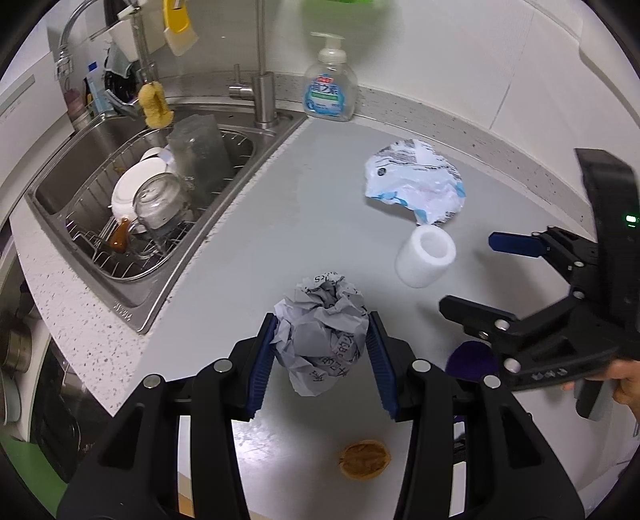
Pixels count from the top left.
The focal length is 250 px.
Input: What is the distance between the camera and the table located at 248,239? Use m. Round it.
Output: Around 0.24 m.
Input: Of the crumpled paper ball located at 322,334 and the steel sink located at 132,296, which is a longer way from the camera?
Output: The steel sink.
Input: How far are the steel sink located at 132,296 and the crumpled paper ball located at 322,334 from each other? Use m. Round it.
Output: Around 0.21 m.
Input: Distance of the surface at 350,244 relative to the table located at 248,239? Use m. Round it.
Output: Around 0.10 m.
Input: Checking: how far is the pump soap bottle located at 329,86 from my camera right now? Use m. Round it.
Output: Around 0.31 m.
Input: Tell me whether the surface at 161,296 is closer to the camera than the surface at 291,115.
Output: Yes.
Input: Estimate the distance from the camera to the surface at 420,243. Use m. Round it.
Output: Around 0.19 m.
